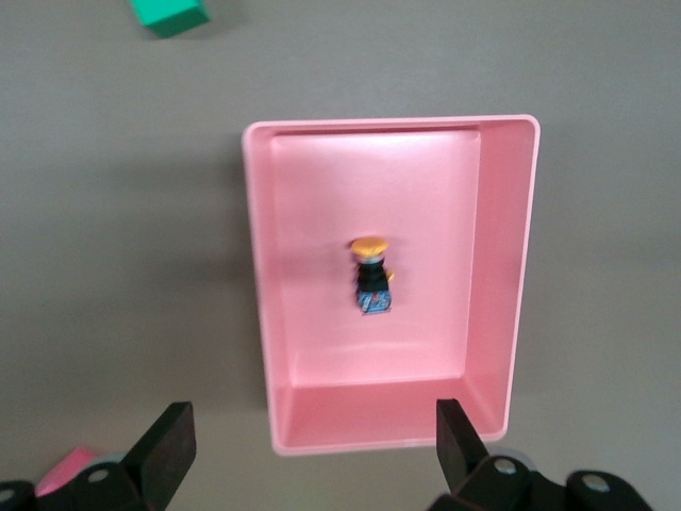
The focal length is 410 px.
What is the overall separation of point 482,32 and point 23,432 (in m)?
0.696

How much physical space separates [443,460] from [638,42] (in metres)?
0.474

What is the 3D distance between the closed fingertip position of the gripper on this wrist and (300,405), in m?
0.336

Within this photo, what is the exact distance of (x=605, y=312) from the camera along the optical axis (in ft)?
1.646

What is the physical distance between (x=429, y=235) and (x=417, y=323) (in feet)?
0.354

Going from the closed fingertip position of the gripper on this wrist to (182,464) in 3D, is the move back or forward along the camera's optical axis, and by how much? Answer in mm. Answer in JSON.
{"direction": "back", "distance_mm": 26}

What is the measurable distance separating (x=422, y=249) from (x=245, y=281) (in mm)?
204

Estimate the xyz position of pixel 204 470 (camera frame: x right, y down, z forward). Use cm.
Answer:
(-18.2, 28.0, 53.8)

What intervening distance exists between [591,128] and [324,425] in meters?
0.428

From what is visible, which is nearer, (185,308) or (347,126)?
(347,126)

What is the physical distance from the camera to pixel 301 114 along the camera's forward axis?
0.415 meters

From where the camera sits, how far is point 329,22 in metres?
0.390

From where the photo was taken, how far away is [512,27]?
1.313 feet

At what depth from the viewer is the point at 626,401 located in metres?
0.545

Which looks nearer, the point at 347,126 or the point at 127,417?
the point at 347,126

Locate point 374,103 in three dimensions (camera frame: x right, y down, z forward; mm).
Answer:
(31, -155, 415)

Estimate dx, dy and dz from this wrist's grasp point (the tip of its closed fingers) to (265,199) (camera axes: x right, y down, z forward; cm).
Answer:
(-6.3, -11.5, 23.0)

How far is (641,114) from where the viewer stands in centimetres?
43.3

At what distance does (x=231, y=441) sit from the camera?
52.7 centimetres

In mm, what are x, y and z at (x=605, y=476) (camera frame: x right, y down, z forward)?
(61, 51, 95)

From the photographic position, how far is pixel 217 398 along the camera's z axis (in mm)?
507

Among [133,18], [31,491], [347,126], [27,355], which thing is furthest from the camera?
[27,355]

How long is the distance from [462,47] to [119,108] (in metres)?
0.343

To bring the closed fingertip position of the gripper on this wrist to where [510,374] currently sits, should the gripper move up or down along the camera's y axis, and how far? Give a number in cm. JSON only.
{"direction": "down", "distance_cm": 5.6}

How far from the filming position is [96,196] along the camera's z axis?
1.397 feet

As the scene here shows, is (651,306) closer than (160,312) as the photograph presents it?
No

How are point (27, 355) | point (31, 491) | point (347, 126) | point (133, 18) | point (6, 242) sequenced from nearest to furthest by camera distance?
point (31, 491) < point (347, 126) < point (133, 18) < point (6, 242) < point (27, 355)
